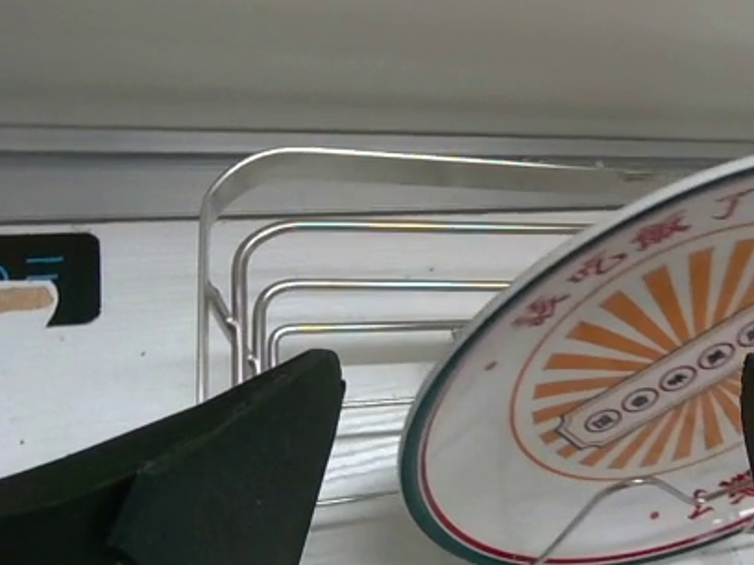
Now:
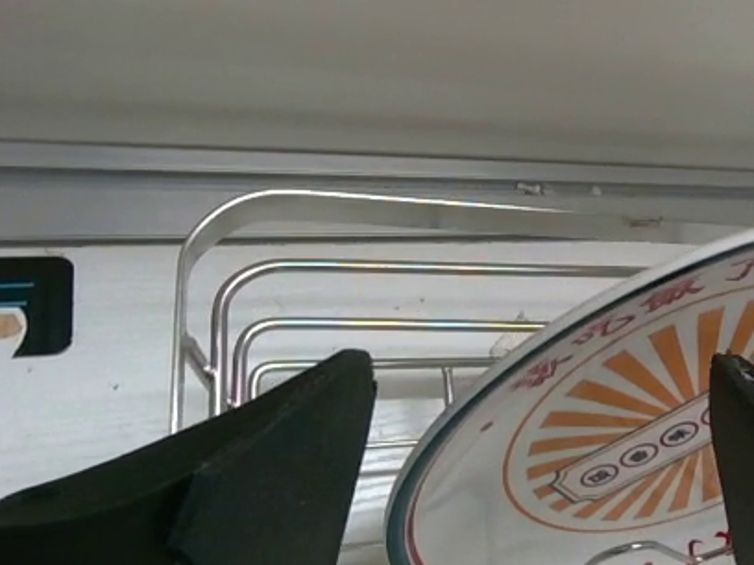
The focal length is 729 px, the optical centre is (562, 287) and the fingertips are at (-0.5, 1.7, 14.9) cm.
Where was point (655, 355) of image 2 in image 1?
[649, 297]
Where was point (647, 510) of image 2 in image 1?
[652, 458]
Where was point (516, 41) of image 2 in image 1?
[511, 15]
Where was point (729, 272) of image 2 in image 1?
[714, 209]
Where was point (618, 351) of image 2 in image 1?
[613, 292]
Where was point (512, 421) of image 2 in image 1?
[516, 362]
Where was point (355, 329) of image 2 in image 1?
[365, 290]
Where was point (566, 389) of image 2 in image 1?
[566, 330]
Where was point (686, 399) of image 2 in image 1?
[683, 342]
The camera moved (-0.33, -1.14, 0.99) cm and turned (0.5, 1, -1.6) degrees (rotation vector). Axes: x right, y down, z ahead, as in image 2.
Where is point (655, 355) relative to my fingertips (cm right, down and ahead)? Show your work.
Match in image 1: (649, 297)
Lens distortion: small
Corrected for the turn = (649, 297) rotated by (-0.5, -1, 1.6) degrees = (636, 306)
Parallax in y = 306 − 355 = -49 px
Pixels from centre = 306 − 287 = 19 px
Depth = (focal length × move down − pixels from centre × move ahead) / parallax = (729 × (-1.14) − 19 × 0.99) / (-49) = (-831.06 − 18.81) / (-49) = -849.87 / (-49) = 17.3 cm
Right of the camera = (x − centre x) × depth / focal length = (655 − 562) × 17.3 / 729 = 2.2 cm
Down from the camera = (y − centre y) × depth / focal length = (355 − 287) × 17.3 / 729 = 1.6 cm
Offset = (right, down, depth) − fingertips = (2.2, 1.6, 17.3) − (-0.5, 1.7, 14.9) = (2.7, -0.1, 2.4) cm
Between the fingers? no
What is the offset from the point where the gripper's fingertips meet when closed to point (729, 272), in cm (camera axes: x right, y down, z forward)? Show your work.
Match in image 1: (714, 209)
Lens distortion: small
Corrected for the turn = (714, 209) rotated by (-0.5, -1, 1.6) degrees = (703, 220)
Parallax in y = 220 − 272 = -52 px
Pixels from centre = 220 − 287 = -67 px
Depth = (focal length × move down − pixels from centre × move ahead) / parallax = (729 × (-1.14) − (-67) × 0.99) / (-52) = (-831.06 − (-66.33)) / (-52) = -764.73 / (-52) = 14.7 cm
Right of the camera = (x − centre x) × depth / focal length = (729 − 562) × 14.7 / 729 = 3.4 cm
Down from the camera = (y − centre y) × depth / focal length = (272 − 287) × 14.7 / 729 = -0.3 cm
Offset = (right, down, depth) − fingertips = (3.4, -0.3, 14.7) − (-0.5, 1.7, 14.9) = (3.9, -2.0, -0.2) cm
Between the fingers? maybe
